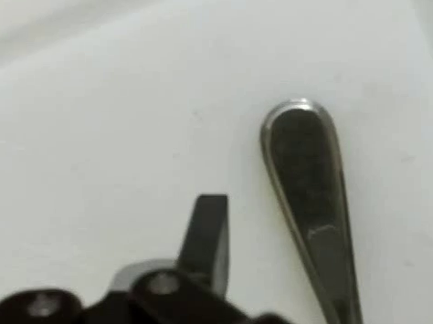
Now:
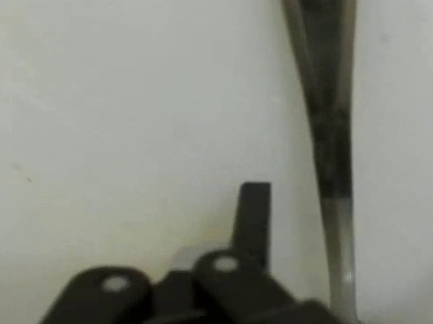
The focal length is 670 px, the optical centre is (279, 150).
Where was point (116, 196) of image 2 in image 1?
out of view
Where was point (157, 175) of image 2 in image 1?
out of view
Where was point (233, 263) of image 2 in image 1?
on the gripper
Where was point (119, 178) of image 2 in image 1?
out of view
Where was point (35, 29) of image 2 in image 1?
hidden
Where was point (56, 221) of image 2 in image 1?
out of view
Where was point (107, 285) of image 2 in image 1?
on the gripper
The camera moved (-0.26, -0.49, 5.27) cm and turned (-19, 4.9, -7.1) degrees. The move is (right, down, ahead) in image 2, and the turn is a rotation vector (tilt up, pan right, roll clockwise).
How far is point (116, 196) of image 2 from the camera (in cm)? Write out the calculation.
In image 1: out of view, so can't triangulate
Estimated depth ~ 16.1 cm
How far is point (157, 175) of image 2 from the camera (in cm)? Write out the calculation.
In image 1: out of view, so can't triangulate
Estimated depth ~ 16.0 cm
